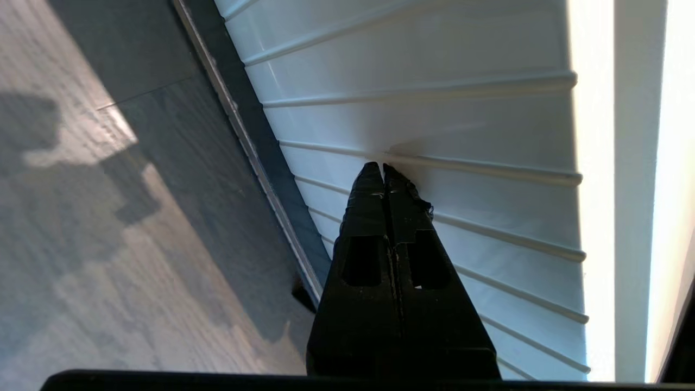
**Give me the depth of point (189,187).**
Approximately 0.413 m.

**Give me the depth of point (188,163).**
Approximately 0.408 m.

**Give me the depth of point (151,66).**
Approximately 0.371 m.

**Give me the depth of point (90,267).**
Approximately 0.371 m.

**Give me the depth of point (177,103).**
Approximately 0.390 m.

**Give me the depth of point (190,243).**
Approximately 0.425 m.

